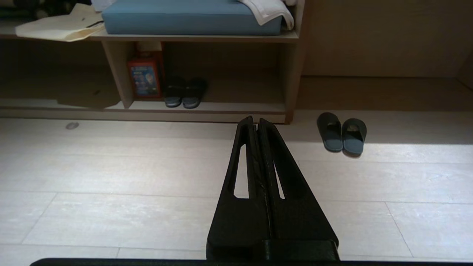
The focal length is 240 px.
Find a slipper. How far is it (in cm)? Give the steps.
Pixel: (329, 125)
Endpoints: (321, 135), (341, 129)
Span in pixels = sqrt((341 - 321)^2 + (135 - 129)^2) = 21 px
Real span: about 10.2 cm
Depth = focal length * real span / span in pixels = 240 * 10.2 / 21 = 116.6 cm
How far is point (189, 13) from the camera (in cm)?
92.3
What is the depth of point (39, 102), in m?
1.214
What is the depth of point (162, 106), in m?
1.193
